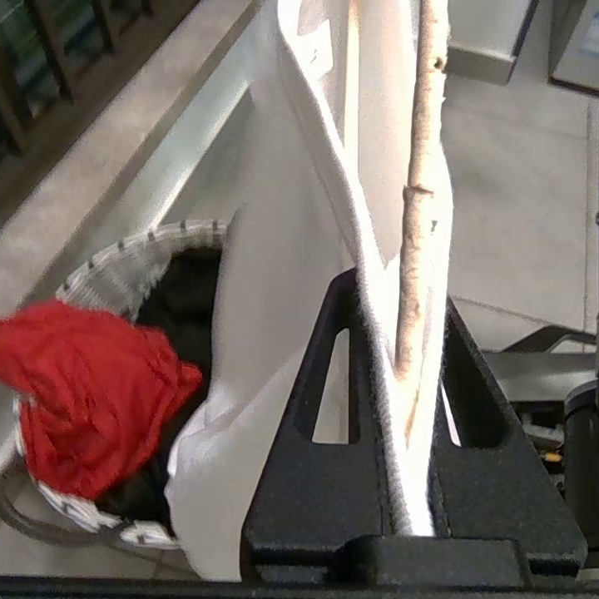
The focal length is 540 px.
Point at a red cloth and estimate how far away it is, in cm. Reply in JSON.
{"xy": [104, 377], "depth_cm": 53.9}
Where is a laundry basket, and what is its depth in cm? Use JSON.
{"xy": [107, 285], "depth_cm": 68.2}
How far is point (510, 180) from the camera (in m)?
1.266
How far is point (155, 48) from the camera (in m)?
0.951
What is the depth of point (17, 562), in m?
0.772
